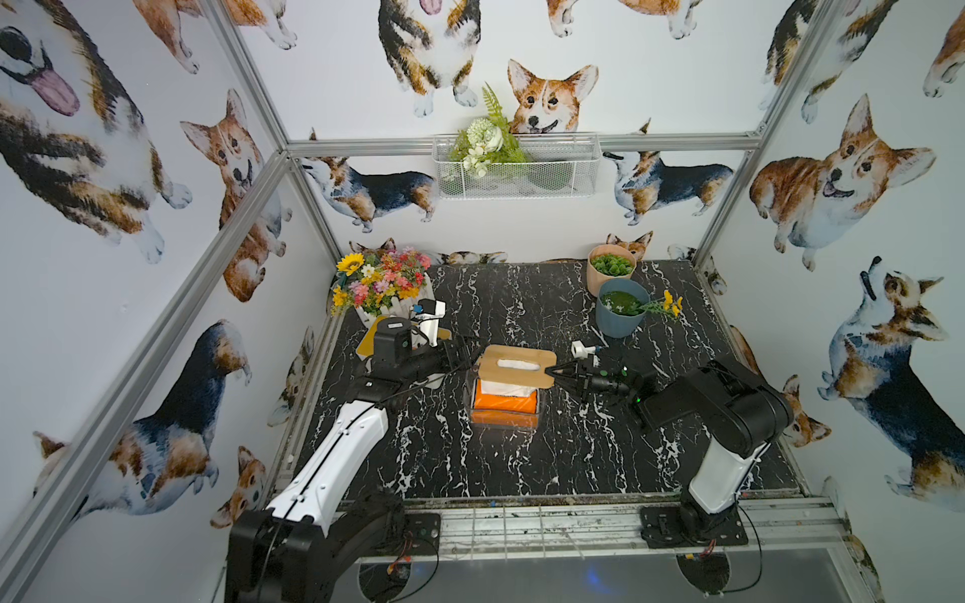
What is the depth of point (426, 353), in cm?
69.4
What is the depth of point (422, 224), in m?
1.15
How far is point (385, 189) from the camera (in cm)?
105.6
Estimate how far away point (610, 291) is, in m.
1.06
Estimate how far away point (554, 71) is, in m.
0.84
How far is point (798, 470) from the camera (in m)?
0.88
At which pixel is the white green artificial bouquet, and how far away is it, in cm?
(485, 141), 80.1 cm
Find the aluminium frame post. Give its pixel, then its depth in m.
(760, 141), 0.935 m
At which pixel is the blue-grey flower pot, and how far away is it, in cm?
(618, 311), 103.1 cm
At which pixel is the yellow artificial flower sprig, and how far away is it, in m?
(665, 305), 0.933 m
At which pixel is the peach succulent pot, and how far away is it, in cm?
(604, 262), 106.9 cm
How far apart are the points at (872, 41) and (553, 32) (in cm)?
58.8
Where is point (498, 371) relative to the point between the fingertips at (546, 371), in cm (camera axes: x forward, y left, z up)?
0.5, 10.6, 0.0
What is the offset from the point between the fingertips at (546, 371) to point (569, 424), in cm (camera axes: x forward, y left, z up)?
5.6, -6.2, -13.7
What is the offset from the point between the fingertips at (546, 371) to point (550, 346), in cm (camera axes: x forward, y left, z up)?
19.4, -3.1, 2.9
